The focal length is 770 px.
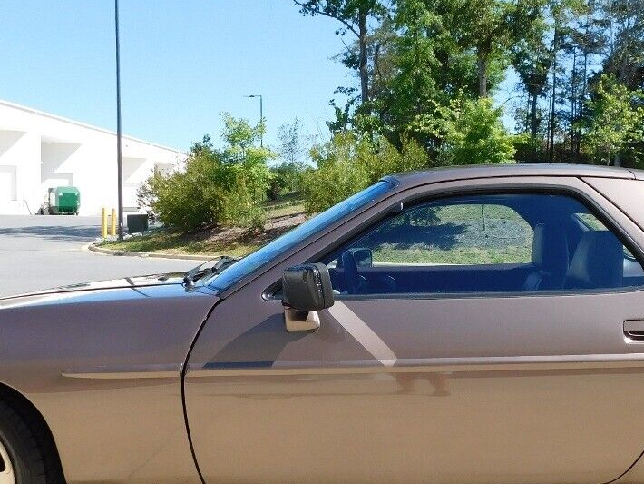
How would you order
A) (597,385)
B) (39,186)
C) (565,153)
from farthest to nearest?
(39,186) → (565,153) → (597,385)

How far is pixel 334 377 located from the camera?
8.27 feet

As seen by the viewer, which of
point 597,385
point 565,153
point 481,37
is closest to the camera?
point 597,385

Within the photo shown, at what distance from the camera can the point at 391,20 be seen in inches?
1330

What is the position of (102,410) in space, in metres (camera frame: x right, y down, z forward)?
(-0.72, 0.56, 2.63)

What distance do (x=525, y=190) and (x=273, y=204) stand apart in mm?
31165

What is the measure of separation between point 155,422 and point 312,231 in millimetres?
829

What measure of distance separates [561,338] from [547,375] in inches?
5.1

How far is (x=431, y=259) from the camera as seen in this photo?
3.16 meters

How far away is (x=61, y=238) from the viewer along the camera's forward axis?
31907 millimetres

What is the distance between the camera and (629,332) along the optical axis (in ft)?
8.03

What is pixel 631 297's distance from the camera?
250 cm

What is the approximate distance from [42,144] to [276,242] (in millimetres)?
67165

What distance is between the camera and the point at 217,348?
2588 mm

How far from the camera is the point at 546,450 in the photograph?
249cm

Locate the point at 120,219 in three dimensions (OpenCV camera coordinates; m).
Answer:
(-7.14, -0.80, 28.66)

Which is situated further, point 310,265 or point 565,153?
point 565,153

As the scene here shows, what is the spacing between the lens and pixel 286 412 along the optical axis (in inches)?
100

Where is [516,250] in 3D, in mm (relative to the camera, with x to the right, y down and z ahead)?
(796, 33, 3107)

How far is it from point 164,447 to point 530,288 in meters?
1.34

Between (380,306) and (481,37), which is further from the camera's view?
(481,37)

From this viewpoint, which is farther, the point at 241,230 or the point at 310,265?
the point at 241,230

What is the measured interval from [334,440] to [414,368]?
0.36 metres
